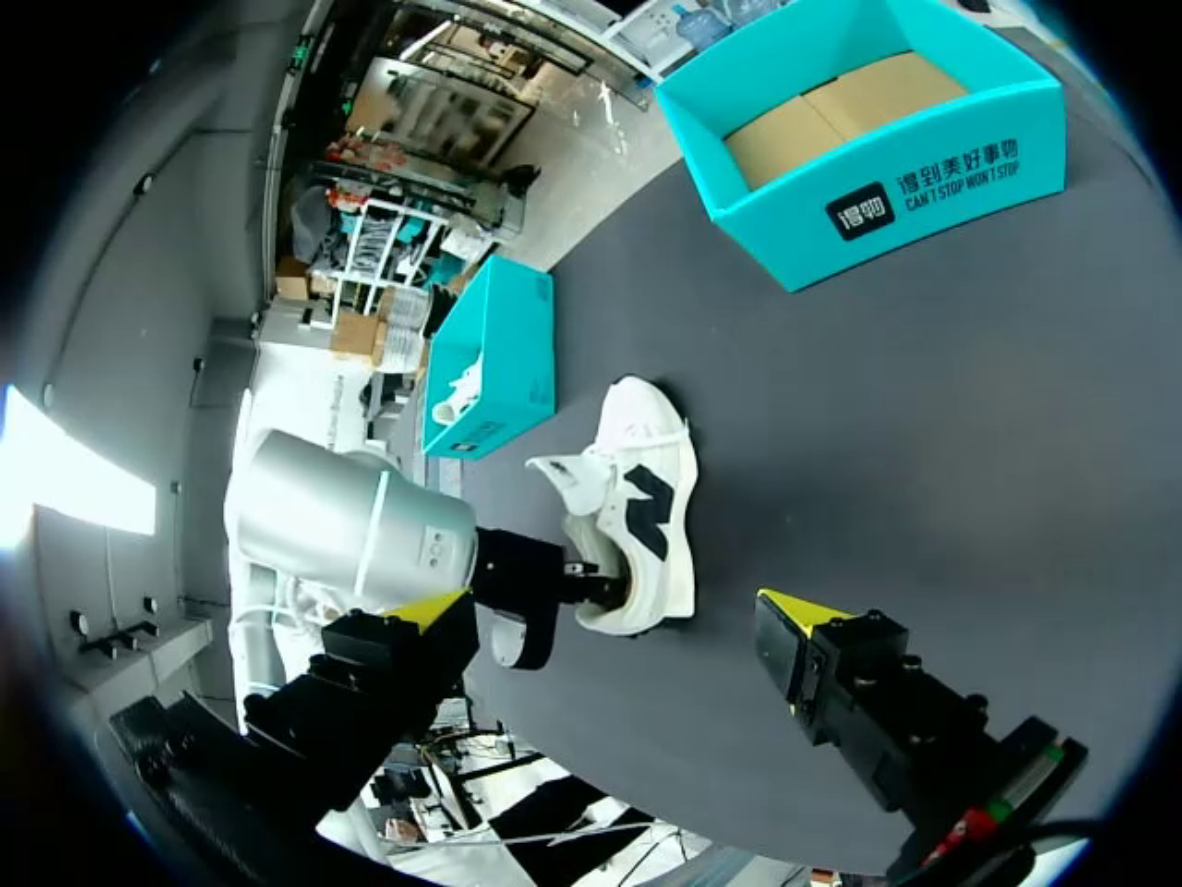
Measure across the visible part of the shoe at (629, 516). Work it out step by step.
Physical span: about 22.6 cm
Edge pixels: (600, 424), (662, 618)
Apparent span = sqrt((662 - 600)^2 + (618 - 424)^2) = 204 px
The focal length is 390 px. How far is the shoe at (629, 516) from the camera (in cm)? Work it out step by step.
Depth = focal length * physical span / apparent span = 390 * 22.6 / 204 = 43.2 cm
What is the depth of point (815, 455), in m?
0.320
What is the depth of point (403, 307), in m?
2.537
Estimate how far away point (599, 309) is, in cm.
58.6
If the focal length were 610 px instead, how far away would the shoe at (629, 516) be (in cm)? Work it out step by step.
Depth = focal length * physical span / apparent span = 610 * 22.6 / 204 = 67.6 cm
